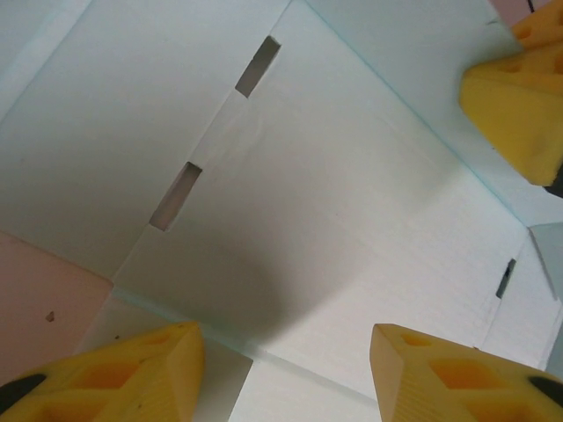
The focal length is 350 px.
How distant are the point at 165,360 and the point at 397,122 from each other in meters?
0.11

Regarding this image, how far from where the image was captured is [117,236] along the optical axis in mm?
92

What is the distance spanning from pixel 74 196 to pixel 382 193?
0.10 meters

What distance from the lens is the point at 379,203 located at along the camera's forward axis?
0.13 meters

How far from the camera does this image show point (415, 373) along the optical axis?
6.6 cm

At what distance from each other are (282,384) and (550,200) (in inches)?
5.17

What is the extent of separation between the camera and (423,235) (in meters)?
0.14

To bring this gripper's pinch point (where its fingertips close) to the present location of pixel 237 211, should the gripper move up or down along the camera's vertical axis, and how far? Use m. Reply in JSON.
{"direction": "up", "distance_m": 0.035}

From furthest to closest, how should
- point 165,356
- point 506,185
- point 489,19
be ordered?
point 506,185 > point 489,19 > point 165,356

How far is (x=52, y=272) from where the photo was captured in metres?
0.09

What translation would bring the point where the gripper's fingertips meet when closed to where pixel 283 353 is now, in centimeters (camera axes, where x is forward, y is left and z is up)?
(1.9, 0.0, -1.2)

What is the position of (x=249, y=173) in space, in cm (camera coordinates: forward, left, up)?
(10.8, 0.9, 1.2)

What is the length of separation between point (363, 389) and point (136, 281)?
0.09 m

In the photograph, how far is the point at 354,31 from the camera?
112mm

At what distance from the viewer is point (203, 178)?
0.335 feet

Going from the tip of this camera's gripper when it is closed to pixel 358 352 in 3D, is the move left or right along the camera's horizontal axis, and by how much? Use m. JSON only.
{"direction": "right", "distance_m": 0.027}

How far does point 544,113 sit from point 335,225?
66 mm

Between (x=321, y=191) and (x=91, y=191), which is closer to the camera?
(x=91, y=191)

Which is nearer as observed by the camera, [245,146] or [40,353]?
[40,353]

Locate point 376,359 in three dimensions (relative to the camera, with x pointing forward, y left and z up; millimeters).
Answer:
(90, -25, -38)

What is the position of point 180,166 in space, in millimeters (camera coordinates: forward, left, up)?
(99, 28, 13)

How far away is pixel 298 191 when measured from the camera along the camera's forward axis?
116 millimetres

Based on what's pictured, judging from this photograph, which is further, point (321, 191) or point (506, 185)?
point (506, 185)

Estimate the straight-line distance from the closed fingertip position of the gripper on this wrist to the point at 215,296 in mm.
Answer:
24

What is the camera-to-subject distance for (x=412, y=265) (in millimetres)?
137

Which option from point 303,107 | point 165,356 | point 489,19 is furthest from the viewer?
point 303,107

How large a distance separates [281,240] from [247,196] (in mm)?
18
